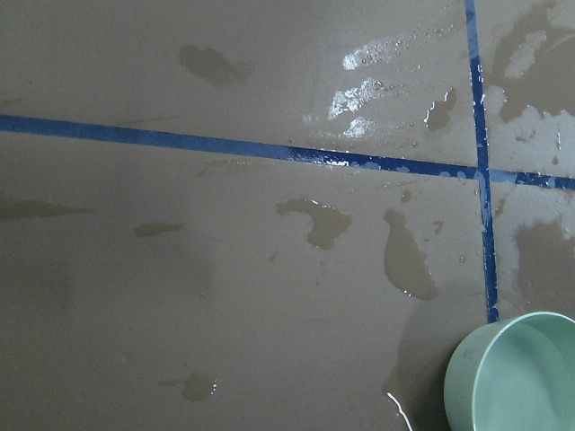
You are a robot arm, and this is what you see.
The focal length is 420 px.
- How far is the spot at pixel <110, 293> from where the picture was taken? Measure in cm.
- 24.2 centimeters
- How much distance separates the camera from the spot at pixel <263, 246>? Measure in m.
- 0.271 meters
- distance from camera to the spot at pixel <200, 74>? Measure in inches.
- 10.9 inches
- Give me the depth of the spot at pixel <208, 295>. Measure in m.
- 0.257 meters
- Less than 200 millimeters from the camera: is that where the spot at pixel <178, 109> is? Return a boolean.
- False
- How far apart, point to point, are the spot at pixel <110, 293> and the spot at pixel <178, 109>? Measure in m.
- 0.121 meters
